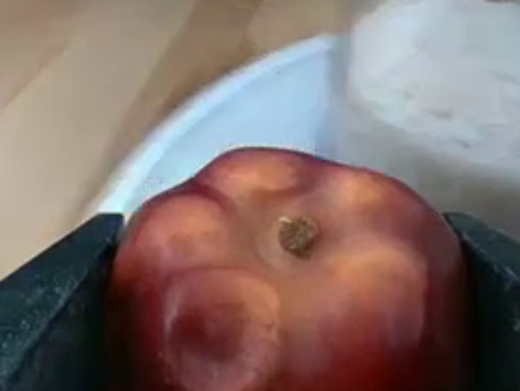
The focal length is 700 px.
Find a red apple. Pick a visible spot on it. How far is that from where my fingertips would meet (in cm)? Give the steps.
Where the fingertips would meet: pixel (282, 245), depth ≈ 11.0 cm
Red apple: pixel (288, 322), depth ≈ 7.5 cm
Ahead = object depth − fingertip depth = 7.5 − 11.0 = -3.5 cm
Right of the fingertips ≈ -0.3 cm
Down from the fingertips ≈ 0.2 cm
Straight-line distance = √(ahead² + right² + down²) = √((-3.5)² + (-0.3)² + 0.2²) = 3.5 cm
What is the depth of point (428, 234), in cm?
8.6
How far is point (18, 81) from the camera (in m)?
0.239
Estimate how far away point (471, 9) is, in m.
0.173
